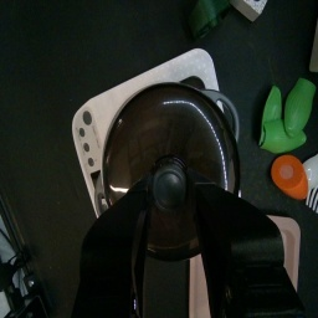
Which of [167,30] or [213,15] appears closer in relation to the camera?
[213,15]

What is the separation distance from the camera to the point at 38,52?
268 millimetres

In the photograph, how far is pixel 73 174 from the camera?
0.934 feet

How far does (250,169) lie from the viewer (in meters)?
0.28

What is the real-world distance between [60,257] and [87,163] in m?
0.13

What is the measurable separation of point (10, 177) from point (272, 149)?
0.38 m

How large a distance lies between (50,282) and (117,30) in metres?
0.30

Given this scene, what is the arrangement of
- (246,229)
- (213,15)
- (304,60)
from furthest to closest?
1. (304,60)
2. (213,15)
3. (246,229)

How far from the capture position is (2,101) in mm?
276

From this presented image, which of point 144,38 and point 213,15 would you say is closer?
point 213,15

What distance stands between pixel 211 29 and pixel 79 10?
17.9 centimetres

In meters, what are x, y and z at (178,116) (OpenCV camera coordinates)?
(0.012, -0.022, 0.134)

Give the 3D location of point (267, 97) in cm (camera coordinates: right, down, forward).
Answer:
(14.8, -6.3, 26.7)

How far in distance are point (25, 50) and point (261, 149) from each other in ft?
1.14

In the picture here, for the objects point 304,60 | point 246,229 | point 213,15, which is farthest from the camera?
point 304,60

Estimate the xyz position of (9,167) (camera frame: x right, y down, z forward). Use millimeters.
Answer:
(-223, 10, 286)

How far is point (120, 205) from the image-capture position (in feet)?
0.32

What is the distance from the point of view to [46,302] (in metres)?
0.31

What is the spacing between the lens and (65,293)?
1.001ft

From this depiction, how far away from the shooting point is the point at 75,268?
30.0 centimetres

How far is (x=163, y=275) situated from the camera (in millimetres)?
297

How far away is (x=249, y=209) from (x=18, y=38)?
1.078 ft

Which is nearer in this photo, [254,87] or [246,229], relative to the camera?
[246,229]
